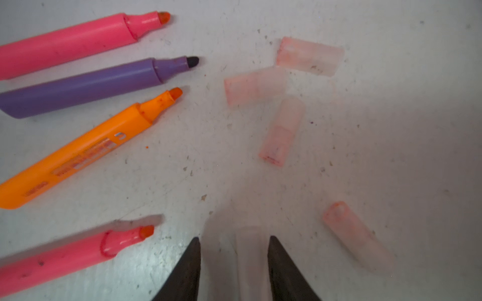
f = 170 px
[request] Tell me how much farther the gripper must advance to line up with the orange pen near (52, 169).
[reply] approx. 1.8cm
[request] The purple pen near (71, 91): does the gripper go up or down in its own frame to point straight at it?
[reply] up
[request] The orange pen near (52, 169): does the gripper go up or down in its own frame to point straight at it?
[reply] up
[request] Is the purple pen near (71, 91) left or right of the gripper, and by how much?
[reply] 9.3cm to the left
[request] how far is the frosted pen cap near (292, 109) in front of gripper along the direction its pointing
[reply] approx. 4.2cm
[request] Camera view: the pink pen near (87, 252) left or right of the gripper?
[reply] left
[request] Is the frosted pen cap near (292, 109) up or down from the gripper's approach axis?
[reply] up
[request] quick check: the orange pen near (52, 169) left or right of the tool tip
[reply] left
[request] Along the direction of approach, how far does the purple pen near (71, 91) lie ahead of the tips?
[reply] approx. 4.3cm
